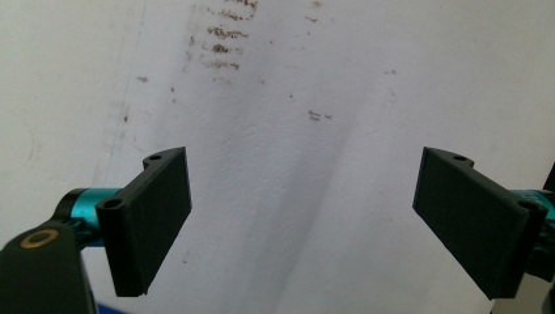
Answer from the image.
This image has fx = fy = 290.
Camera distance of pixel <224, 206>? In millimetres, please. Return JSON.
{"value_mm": 210}

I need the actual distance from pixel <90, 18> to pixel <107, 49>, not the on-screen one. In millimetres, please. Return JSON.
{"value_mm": 25}

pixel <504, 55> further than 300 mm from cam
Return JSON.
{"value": false}

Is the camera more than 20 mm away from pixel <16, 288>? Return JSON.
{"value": true}

